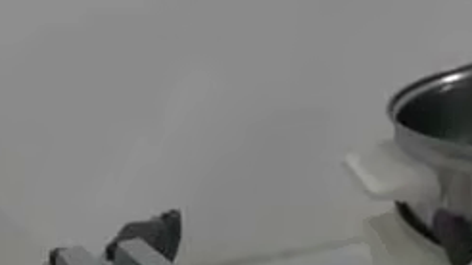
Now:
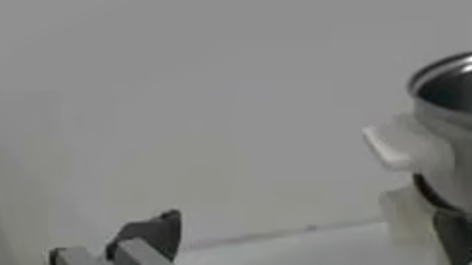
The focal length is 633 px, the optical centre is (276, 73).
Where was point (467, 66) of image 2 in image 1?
[444, 86]
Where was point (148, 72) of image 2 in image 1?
[117, 99]
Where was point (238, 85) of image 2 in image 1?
[210, 110]
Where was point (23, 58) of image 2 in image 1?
out of view
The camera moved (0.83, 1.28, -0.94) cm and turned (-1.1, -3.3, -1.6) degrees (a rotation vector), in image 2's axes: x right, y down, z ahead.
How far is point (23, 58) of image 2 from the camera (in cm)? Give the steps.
Same point in image 1: out of view, so can't triangulate
Depth by eye ≈ 70.5 cm
